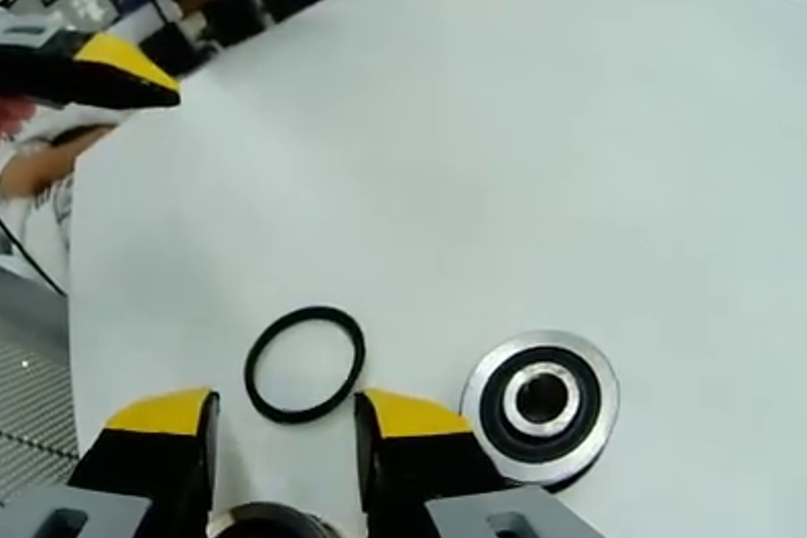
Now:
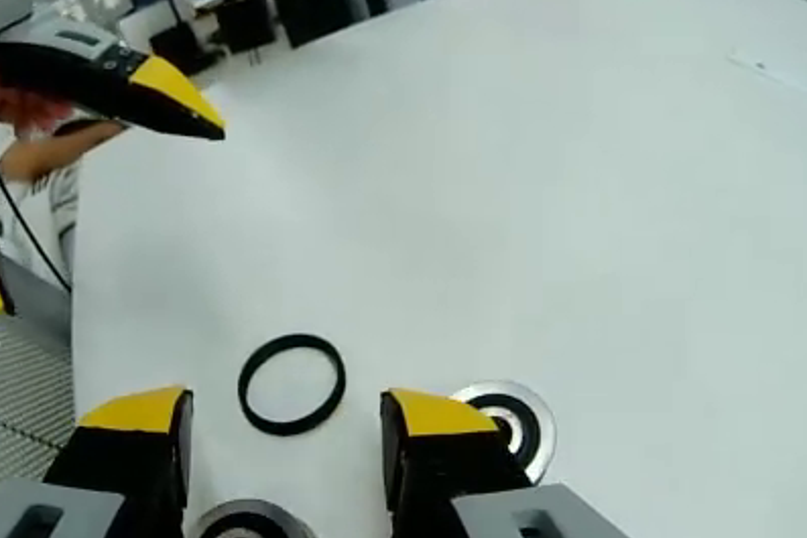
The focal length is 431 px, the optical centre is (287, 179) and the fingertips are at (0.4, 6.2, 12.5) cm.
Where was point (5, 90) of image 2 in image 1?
out of view
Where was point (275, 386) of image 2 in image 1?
[286, 368]
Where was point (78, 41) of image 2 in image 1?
[25, 33]
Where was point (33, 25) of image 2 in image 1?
out of view
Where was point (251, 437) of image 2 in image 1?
[261, 428]
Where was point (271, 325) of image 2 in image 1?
[277, 302]
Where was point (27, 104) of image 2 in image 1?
out of view
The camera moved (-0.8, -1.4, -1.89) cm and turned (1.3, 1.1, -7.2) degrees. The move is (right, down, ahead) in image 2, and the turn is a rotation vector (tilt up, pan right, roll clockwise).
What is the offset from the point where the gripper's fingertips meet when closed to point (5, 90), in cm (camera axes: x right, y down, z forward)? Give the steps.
In image 1: out of view, so can't triangulate
Depth by eye ≈ 21.2 cm
Right of the camera ≈ -16.8 cm
Down from the camera ≈ -5.3 cm
Offset = (right, down, depth) - fingertips = (-16.8, -5.3, 21.2) - (0.4, 6.2, 12.5) = (-17.2, -11.5, 8.7) cm
Between the fingers? no
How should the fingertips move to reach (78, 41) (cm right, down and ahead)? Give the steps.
In image 1: (25, 33)
Lens distortion: too large to triangulate
Depth by eye ≈ 18.3 cm
Right of the camera ≈ -10.1 cm
Down from the camera ≈ -6.7 cm
Offset = (right, down, depth) - fingertips = (-10.1, -6.7, 18.3) - (0.4, 6.2, 12.5) = (-10.5, -12.9, 5.8) cm
Between the fingers? no
